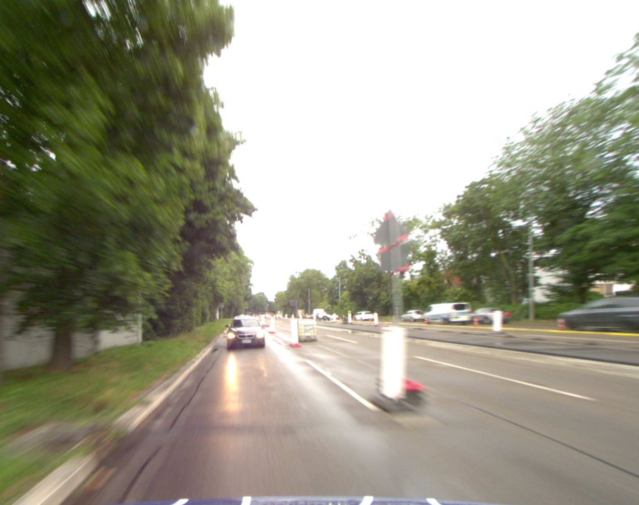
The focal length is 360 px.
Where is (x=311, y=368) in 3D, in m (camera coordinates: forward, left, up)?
(10.65, 0.30, -3.51)

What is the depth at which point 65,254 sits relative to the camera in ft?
18.4

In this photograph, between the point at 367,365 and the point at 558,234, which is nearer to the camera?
the point at 367,365

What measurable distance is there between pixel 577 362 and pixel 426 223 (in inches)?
1585

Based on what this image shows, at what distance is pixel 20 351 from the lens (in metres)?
8.66

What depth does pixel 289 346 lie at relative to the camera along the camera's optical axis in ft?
58.1

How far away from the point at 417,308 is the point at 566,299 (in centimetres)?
2232

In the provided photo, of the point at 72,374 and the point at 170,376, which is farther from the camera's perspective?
the point at 170,376

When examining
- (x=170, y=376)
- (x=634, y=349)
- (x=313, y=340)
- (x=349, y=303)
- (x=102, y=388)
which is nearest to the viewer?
(x=102, y=388)

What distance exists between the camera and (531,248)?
126 feet

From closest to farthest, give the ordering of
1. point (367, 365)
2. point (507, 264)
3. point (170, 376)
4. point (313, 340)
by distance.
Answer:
point (170, 376) → point (367, 365) → point (313, 340) → point (507, 264)

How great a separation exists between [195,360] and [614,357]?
500 inches

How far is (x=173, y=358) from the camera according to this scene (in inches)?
371

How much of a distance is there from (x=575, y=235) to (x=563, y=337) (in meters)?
11.2

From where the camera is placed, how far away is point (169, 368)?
876 centimetres

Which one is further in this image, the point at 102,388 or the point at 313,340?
the point at 313,340

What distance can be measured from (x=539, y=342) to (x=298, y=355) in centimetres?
1028

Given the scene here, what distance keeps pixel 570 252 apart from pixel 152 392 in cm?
3237

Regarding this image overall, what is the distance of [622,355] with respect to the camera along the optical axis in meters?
12.6

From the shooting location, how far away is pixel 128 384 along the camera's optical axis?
21.7 feet

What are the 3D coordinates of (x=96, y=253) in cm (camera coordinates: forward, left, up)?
(622, 424, 4)

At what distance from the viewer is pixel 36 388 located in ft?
18.4

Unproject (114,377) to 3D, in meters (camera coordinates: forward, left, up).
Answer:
(6.83, 4.52, -2.68)
